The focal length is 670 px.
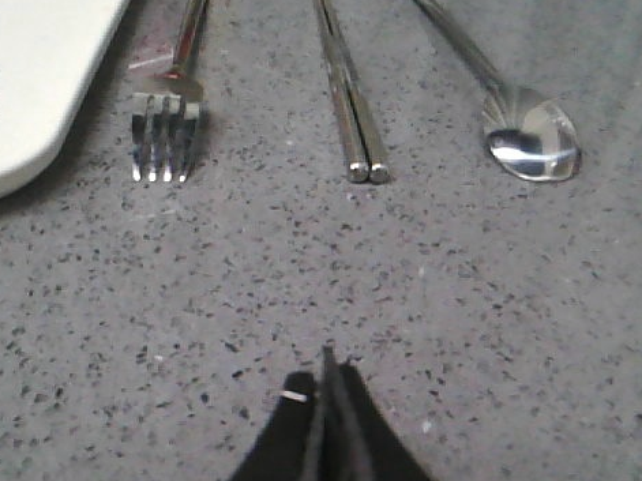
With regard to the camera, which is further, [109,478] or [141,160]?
[141,160]

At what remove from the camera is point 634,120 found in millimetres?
280

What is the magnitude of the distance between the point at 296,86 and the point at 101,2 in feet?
0.389

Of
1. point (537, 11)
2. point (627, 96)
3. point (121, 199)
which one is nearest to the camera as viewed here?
point (121, 199)

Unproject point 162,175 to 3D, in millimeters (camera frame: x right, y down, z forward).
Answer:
(-52, -22, 220)

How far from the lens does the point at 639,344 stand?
0.592ft

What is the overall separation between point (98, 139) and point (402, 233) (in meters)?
0.111

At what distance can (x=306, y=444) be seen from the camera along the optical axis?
0.088m

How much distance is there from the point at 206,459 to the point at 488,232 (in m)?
0.115

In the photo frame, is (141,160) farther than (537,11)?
No

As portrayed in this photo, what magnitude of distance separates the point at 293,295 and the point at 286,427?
0.299 feet

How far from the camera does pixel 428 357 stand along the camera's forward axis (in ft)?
0.556

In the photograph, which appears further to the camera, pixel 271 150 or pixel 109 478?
pixel 271 150

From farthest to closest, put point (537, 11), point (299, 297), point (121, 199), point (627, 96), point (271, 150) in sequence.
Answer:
point (537, 11), point (627, 96), point (271, 150), point (121, 199), point (299, 297)

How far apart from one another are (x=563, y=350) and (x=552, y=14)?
0.255 metres

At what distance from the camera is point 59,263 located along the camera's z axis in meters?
0.184

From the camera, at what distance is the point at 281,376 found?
0.527ft

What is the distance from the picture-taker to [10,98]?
0.810 feet

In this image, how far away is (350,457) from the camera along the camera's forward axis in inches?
3.35

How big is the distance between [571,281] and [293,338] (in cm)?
8.6

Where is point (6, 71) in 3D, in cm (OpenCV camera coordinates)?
(-12.3, -6.6, 26.3)

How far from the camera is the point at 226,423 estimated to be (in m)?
0.150

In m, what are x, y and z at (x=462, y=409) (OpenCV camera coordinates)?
(0.033, 0.040, 0.158)
